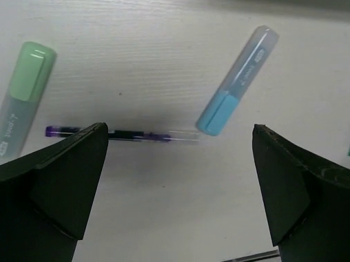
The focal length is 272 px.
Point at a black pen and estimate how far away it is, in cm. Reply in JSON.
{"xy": [138, 135], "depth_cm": 25.9}
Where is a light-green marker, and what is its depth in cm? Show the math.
Position in the image: (22, 103)
Endpoints: (2, 103), (35, 114)
Size in pixels = √((35 - 2)² + (114 - 103)²) = 35 px
Physical size ≈ 2.8 cm
Depth = focal length · physical size / size in pixels = 272 · 2.8 / 35 = 21.8 cm
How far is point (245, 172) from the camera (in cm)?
30.6
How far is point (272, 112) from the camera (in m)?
0.293
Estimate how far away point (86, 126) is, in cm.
24.6
